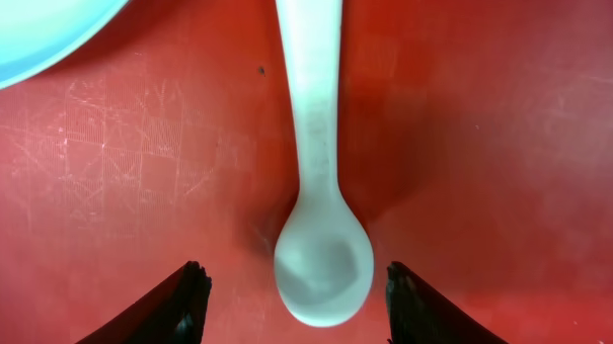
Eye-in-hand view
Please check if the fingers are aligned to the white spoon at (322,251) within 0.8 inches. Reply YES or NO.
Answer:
YES
